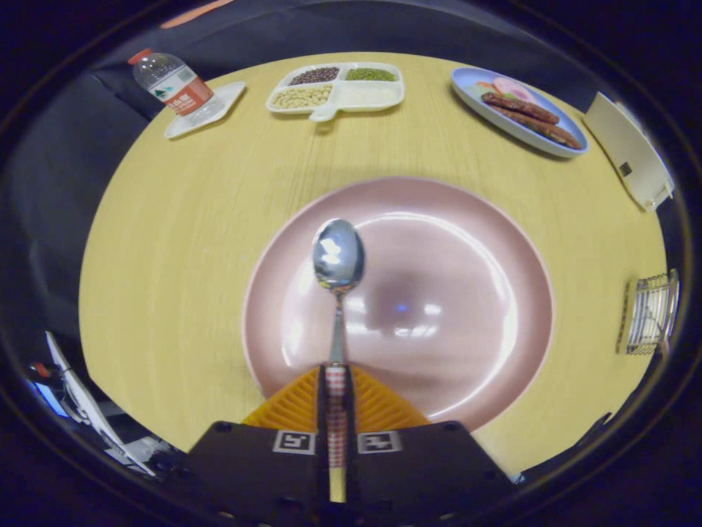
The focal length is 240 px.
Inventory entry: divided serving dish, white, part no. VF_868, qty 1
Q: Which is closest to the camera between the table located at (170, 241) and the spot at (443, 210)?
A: spot at (443, 210)
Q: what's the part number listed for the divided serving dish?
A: VF_868
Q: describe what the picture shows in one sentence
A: A gripper holds a spoon over a large pink plate on a light wooden table, with a water bottle, a divided dish of beans and a blue oval plate of food toward the back.
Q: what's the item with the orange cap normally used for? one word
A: drinking
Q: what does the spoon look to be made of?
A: shiny metal
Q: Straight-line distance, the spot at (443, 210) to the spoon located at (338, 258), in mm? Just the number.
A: 84
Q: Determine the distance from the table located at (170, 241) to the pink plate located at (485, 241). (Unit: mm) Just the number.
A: 282
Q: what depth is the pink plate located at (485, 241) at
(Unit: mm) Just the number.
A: 148
